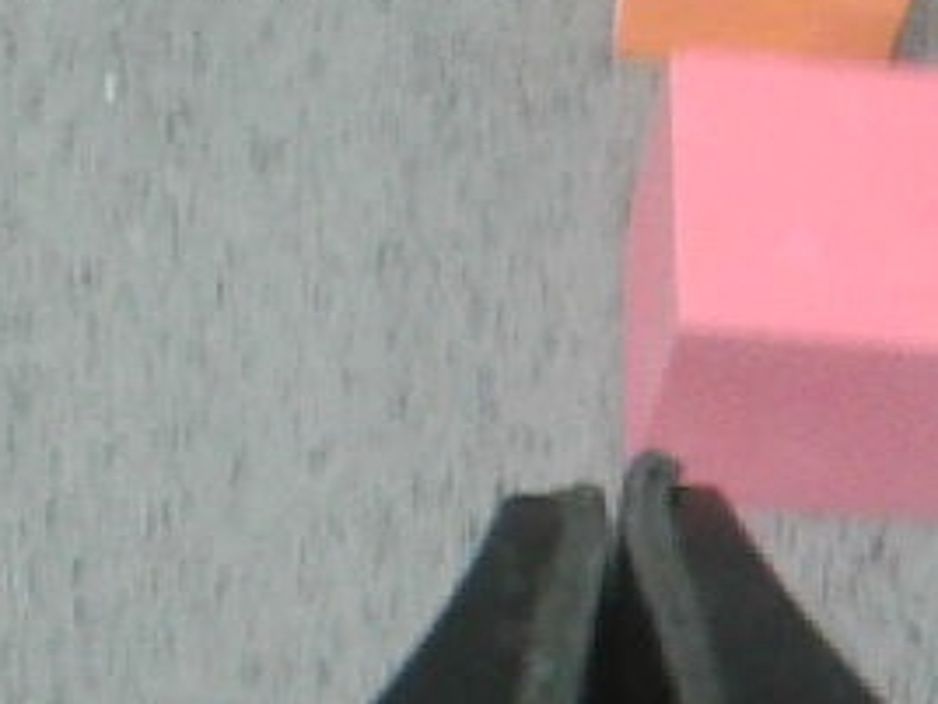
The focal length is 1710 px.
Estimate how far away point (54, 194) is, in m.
0.337
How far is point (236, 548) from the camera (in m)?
0.297
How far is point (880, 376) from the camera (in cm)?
27.3
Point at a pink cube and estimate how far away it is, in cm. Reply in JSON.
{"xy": [834, 299], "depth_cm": 27.0}
